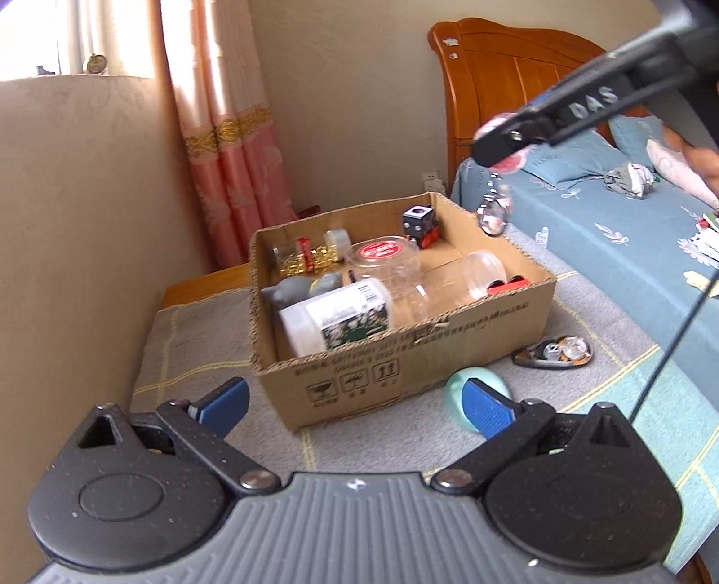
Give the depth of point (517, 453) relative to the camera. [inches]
2.7 in, roughly.

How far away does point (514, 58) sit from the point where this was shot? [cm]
Somewhere near 105.4 cm.

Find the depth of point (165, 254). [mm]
Point (165, 254) sits about 506 mm away.

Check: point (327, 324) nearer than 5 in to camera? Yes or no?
No.

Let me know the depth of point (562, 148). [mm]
Roughly 1037 mm from the viewpoint.

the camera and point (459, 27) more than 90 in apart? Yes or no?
No.

